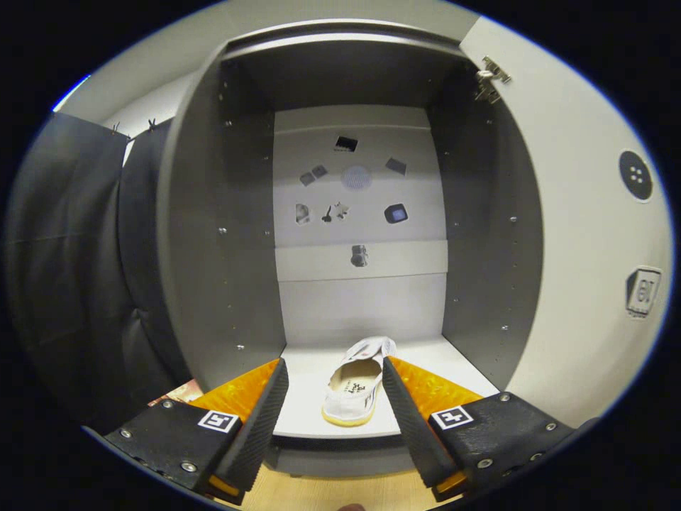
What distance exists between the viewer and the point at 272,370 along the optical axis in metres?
0.121

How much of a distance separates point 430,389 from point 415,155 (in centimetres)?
48.5

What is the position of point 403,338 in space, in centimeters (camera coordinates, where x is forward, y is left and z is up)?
(45.1, -13.4, -20.1)

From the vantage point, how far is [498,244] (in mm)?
267

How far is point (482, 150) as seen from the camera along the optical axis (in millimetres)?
265

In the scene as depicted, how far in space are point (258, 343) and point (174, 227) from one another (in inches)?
9.15

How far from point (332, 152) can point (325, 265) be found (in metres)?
0.267

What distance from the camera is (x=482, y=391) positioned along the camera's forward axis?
229 millimetres

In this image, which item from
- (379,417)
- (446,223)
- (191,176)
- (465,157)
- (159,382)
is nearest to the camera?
(191,176)

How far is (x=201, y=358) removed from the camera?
0.166 metres

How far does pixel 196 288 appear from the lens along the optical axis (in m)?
0.181

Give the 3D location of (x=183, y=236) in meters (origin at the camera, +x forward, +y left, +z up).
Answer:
(0.165, 0.134, 0.020)

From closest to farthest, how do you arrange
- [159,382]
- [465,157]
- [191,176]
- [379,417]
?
[191,176]
[379,417]
[465,157]
[159,382]

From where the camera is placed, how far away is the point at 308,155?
0.438m

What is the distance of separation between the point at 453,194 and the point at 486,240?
0.141 metres

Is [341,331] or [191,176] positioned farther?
[341,331]

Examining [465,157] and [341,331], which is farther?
[341,331]

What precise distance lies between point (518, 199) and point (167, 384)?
116.8 centimetres

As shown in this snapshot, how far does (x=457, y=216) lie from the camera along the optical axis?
15.10 inches

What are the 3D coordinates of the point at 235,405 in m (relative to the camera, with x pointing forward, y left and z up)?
(0.077, 0.048, -0.078)

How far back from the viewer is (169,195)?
5.64 inches

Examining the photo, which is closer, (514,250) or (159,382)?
(514,250)

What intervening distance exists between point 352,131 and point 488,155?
0.970 ft
